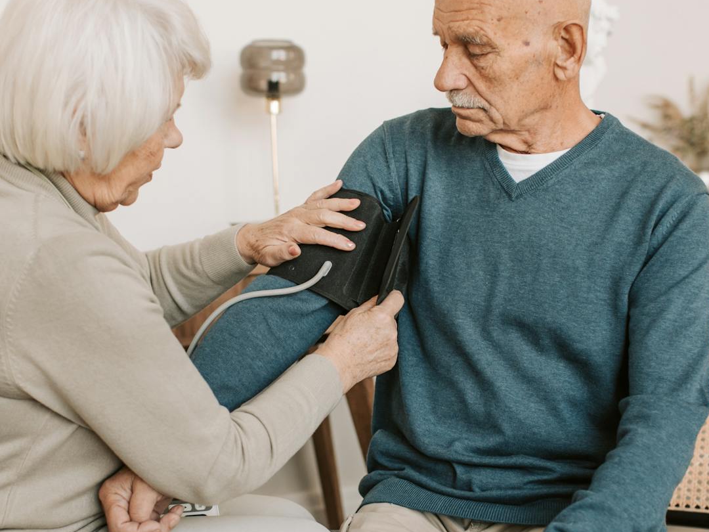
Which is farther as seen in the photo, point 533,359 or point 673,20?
point 673,20

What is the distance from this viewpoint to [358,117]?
2.96m

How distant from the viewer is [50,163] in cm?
116

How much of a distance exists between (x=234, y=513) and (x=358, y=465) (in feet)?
5.33

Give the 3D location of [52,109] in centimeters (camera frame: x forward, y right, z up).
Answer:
(112, -32, 17)

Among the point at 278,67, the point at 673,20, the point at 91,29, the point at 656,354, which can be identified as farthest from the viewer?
the point at 673,20

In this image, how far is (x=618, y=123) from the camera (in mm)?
1565

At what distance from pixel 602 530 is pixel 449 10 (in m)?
0.72

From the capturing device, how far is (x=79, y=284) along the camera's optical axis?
41.9 inches

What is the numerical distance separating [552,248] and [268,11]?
1.67 meters

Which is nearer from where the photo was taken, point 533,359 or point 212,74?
point 533,359

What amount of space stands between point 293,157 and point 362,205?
1468 mm

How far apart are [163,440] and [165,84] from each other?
0.40 m

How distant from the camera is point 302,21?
2.92m

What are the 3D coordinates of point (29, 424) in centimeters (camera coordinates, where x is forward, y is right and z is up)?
(112, -35, -17)

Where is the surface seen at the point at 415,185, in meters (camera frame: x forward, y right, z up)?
(1.58, 0.09, 0.12)

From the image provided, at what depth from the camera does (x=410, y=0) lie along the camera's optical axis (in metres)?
2.96

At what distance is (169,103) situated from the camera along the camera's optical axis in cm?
122

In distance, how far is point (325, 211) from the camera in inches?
58.6

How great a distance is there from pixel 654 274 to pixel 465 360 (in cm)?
28

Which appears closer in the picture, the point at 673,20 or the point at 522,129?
the point at 522,129

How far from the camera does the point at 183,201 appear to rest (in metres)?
2.86

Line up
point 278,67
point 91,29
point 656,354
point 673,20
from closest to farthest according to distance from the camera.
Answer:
point 91,29 → point 656,354 → point 278,67 → point 673,20
